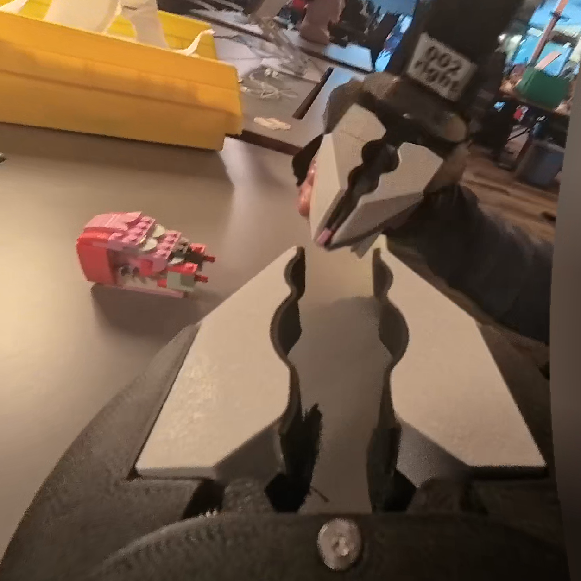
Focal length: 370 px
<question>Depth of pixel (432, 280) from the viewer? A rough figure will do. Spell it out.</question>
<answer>thirty-six centimetres</answer>
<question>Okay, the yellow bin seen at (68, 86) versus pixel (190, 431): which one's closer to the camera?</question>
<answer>pixel (190, 431)</answer>
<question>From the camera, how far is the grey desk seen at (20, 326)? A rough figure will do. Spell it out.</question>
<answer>twenty-three centimetres</answer>
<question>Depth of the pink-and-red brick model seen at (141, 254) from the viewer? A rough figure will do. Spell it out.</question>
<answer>twenty-four centimetres</answer>
